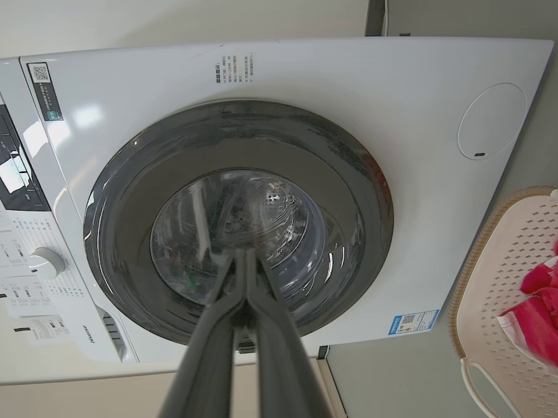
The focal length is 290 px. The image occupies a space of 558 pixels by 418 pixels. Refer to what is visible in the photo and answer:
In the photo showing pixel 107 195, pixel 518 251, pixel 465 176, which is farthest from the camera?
pixel 465 176

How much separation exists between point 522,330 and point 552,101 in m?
0.355

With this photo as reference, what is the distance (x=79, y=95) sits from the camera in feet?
1.182

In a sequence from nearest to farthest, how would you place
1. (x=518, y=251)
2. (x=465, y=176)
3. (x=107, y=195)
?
1. (x=107, y=195)
2. (x=518, y=251)
3. (x=465, y=176)

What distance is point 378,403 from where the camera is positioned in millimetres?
1093

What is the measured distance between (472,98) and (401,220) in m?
0.211

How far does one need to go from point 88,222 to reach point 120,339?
34.9cm

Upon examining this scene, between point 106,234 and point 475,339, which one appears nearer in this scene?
point 106,234

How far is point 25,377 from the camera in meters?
1.286

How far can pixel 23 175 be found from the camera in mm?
397

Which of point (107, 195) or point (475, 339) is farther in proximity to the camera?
point (475, 339)

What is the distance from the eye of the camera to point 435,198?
0.533m

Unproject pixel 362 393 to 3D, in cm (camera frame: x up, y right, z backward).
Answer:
(-81.1, 37.0, -123.2)

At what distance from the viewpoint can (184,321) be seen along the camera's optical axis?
53.4cm

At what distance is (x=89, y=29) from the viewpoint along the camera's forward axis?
0.807 metres

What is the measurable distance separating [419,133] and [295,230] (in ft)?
0.820

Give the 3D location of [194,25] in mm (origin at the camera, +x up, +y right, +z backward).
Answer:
(547, -253, -860)

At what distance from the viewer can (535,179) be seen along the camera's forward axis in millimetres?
505

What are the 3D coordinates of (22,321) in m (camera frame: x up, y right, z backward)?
(-0.507, -1.156, -1.100)

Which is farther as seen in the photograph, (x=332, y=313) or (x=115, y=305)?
(x=332, y=313)

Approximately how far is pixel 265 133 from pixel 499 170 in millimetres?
425

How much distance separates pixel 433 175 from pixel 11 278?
1405mm

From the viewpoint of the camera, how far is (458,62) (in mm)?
434
